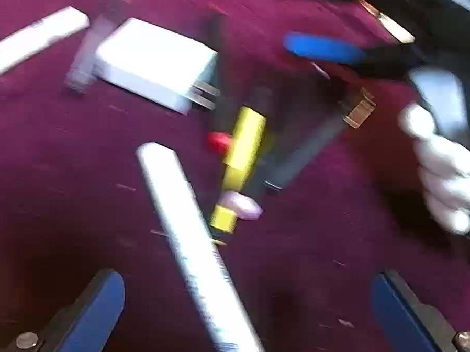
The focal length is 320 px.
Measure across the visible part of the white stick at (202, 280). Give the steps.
True span: about 2.2 cm
Endpoints: (188, 287), (226, 269)
Span in pixels = sqrt((226 - 188)^2 + (287 - 269)^2) = 42 px
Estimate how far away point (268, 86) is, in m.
0.24
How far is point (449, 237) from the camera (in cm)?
21.9
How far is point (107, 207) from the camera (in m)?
0.16
